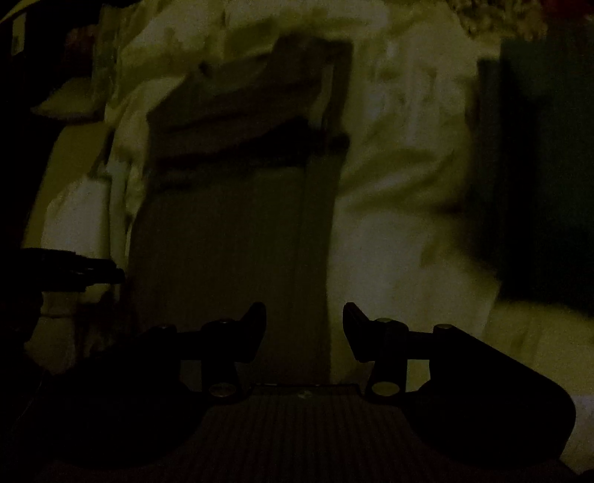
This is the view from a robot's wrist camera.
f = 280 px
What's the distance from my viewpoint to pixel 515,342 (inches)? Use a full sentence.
From the lens, pixel 515,342 is about 5.9 inches away.
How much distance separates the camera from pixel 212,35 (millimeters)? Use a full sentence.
From where the picture was taken, pixel 212,35 is about 340 millimeters away.
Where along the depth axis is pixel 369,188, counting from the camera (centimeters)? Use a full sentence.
Pixel 369,188 sits 21.8 centimeters from the camera.
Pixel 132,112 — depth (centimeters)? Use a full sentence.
Measured from the camera, pixel 132,112 is 36.2 centimeters away.
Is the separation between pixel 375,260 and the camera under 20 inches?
yep
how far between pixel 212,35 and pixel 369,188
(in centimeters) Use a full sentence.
The segment joining pixel 212,35 and pixel 369,188 has a length of 38.4 centimeters.
